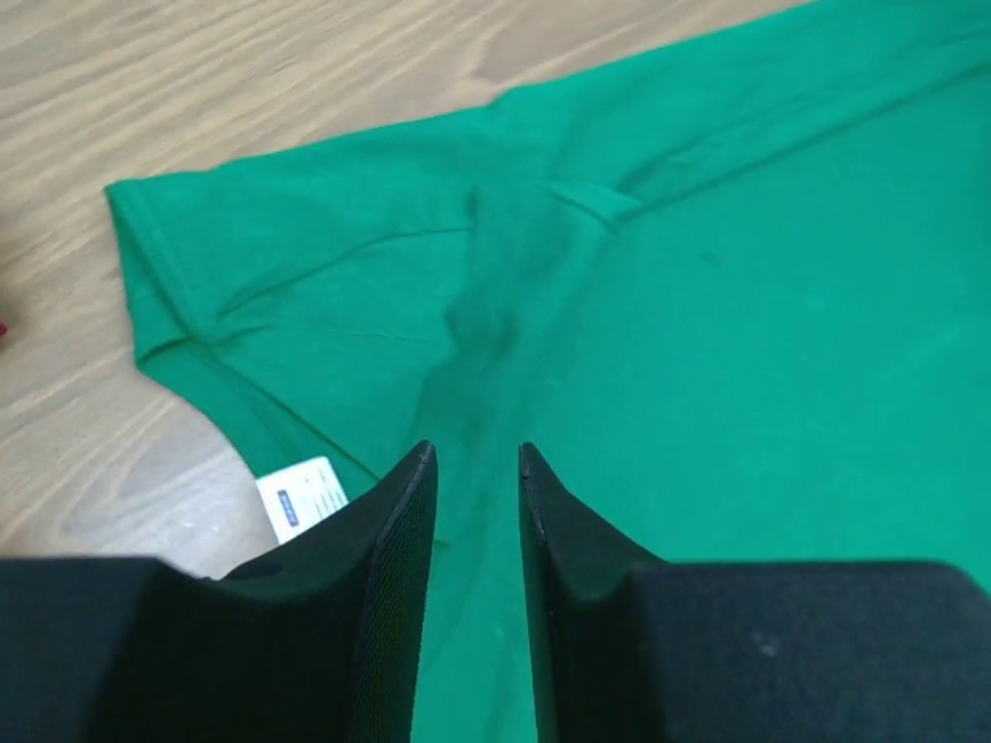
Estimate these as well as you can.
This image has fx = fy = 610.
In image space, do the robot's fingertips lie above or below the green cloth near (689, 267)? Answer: below
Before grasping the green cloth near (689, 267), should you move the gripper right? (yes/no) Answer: yes
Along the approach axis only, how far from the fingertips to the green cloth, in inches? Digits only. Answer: 6.5
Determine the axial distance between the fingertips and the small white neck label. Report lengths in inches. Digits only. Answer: 1.8
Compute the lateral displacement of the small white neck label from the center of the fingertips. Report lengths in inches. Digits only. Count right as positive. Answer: -3.0
